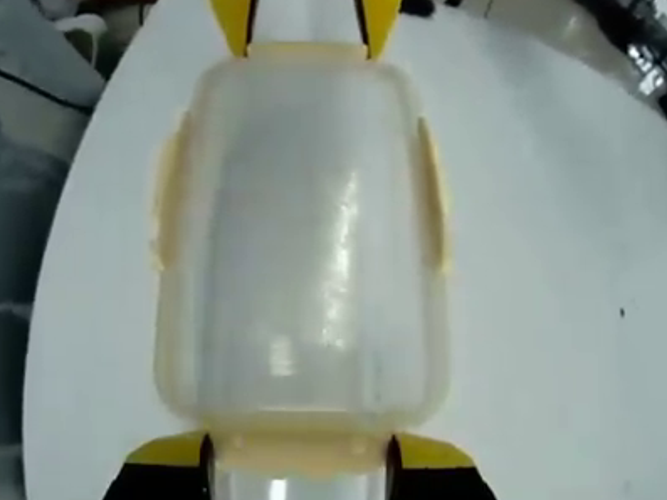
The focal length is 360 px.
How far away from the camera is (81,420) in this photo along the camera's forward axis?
0.19 meters

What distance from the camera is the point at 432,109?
1.142 feet

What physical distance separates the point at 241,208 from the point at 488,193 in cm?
23.5

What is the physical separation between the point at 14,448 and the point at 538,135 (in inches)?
25.44

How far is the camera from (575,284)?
302mm

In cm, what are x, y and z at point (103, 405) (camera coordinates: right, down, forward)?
(-16.3, 11.0, 19.8)

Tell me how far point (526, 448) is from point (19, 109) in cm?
54.5

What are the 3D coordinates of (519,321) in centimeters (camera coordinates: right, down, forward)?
(16.3, 5.8, 27.5)

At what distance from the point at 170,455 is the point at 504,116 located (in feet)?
1.46

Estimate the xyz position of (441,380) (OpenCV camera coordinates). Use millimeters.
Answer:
(80, 92, 237)

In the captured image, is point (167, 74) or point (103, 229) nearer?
point (103, 229)

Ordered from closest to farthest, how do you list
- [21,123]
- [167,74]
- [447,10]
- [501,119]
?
[21,123]
[167,74]
[501,119]
[447,10]

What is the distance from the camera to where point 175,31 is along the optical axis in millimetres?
350

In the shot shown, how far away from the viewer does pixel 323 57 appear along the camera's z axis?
0.17 metres

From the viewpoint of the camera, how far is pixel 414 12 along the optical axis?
42.9 centimetres

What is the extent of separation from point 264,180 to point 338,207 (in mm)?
47

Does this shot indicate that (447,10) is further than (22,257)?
Yes

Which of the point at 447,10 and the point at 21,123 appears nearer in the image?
the point at 21,123

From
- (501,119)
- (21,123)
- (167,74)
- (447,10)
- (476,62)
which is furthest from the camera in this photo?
(447,10)

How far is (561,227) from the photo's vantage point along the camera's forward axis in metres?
0.33

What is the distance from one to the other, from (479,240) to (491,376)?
11.6 centimetres

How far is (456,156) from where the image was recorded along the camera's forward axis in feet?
1.07

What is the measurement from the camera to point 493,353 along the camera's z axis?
0.26m
